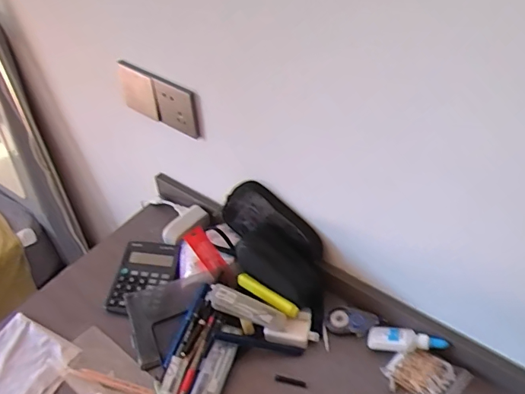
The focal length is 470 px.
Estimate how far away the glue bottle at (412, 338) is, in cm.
69.4
